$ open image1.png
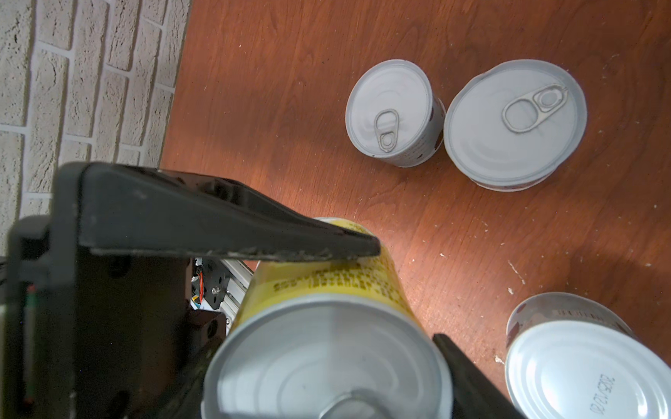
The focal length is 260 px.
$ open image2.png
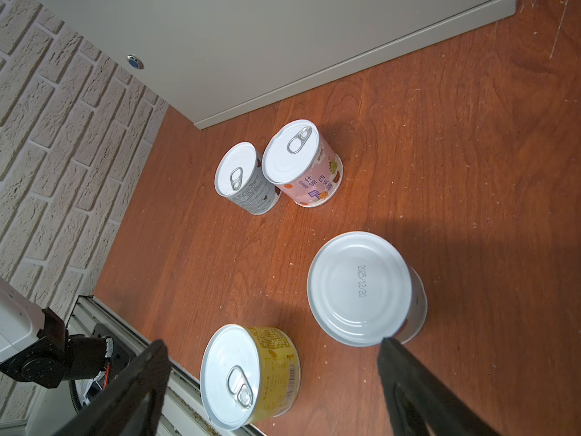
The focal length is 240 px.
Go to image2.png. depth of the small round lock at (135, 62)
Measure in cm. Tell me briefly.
Roughly 40.1cm from the viewpoint.

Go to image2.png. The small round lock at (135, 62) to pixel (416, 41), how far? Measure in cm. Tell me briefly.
Looks like 43.3cm.

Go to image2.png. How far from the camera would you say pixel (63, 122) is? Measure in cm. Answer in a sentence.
I'd estimate 60.7cm.

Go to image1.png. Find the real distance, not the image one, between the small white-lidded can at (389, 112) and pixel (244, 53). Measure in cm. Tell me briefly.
Best guess: 32.4cm.

